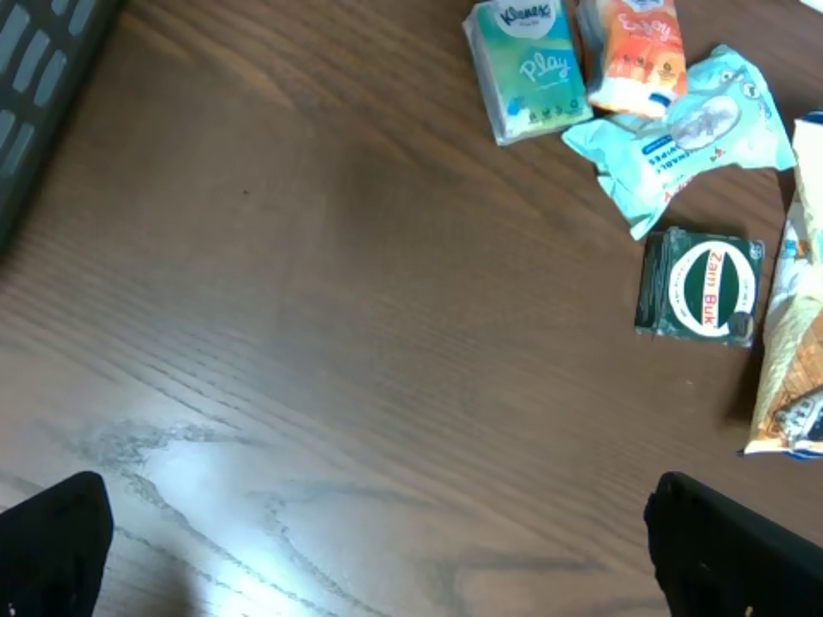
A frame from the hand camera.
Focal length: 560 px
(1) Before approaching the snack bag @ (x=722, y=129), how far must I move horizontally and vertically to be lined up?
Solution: 19.3 centimetres right; 2.7 centimetres up
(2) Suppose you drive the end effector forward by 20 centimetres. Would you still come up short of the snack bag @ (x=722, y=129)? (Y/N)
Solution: Y
